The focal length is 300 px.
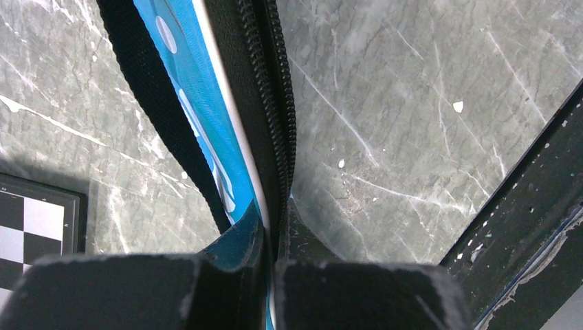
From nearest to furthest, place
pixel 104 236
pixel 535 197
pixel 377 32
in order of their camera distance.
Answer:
pixel 377 32 → pixel 535 197 → pixel 104 236

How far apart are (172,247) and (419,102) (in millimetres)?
266

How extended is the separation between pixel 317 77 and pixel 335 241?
0.500 ft

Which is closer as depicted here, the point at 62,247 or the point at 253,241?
the point at 253,241

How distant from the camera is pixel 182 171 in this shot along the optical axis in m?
0.272

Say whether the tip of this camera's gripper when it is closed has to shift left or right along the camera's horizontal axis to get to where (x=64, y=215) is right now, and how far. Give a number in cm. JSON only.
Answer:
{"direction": "left", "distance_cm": 19.9}

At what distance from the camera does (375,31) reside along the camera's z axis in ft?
0.757

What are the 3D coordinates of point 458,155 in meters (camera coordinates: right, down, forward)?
(0.146, -0.010, 0.255)

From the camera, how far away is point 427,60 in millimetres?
235

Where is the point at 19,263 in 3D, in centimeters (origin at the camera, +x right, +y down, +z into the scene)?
(-26.1, 9.3, 28.3)

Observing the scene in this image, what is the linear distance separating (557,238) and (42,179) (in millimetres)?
484

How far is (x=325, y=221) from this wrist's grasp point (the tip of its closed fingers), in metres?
0.139

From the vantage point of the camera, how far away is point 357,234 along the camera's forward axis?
0.281m

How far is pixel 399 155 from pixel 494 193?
94 millimetres

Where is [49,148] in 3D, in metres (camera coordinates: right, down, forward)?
(-0.223, -0.017, 0.271)

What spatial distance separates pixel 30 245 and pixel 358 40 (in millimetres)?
349

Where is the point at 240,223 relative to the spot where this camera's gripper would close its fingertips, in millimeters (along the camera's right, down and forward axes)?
(-11, 2, -45)

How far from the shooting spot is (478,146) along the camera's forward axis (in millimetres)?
253

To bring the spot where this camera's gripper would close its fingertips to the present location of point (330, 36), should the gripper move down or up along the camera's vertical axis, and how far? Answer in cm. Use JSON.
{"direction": "up", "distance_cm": 12.0}

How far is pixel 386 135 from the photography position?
0.831ft

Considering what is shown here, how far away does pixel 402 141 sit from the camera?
0.834 feet

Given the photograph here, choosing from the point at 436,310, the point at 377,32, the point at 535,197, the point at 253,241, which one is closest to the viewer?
the point at 436,310

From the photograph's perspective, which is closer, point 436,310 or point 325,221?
point 436,310

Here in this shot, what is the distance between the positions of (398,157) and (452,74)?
0.256 ft

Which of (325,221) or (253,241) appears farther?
(325,221)

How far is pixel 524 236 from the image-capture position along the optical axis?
0.273 metres

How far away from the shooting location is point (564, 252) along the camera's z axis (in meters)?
0.272
